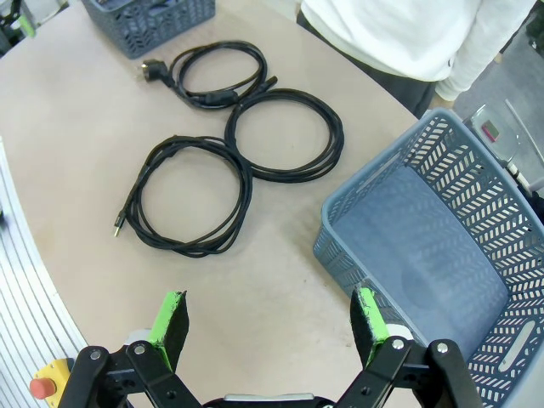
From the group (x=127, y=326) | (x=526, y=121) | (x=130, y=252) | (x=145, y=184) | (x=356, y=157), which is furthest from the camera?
(x=526, y=121)

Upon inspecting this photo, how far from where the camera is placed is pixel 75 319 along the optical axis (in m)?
0.337

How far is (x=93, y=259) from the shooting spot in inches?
14.36

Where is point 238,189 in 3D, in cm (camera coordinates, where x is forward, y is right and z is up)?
(40.6, -4.5, 3.0)

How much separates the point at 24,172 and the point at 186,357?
0.408 m

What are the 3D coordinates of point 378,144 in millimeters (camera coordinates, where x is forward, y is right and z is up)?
(439, 161, 102)

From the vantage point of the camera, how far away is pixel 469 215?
0.375 meters

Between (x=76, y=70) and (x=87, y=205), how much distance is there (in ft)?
1.017

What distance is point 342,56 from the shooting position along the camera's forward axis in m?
0.502

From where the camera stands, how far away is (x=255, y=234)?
0.387 metres

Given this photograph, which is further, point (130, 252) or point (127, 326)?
point (130, 252)

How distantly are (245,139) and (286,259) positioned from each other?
18.0 centimetres

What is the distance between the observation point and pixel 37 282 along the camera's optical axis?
1.575ft

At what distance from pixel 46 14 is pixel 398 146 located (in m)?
1.453

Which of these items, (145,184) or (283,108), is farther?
(283,108)

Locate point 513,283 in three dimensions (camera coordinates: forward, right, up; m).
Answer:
(0.350, 0.363, -0.107)

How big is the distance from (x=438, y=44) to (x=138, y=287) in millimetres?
576

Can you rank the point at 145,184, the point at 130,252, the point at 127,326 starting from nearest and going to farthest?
1. the point at 127,326
2. the point at 130,252
3. the point at 145,184

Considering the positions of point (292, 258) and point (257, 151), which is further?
point (257, 151)

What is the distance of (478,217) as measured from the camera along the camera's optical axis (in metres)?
0.359

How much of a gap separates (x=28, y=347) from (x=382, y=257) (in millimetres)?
672

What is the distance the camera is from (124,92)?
1.490ft

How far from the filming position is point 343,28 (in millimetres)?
467
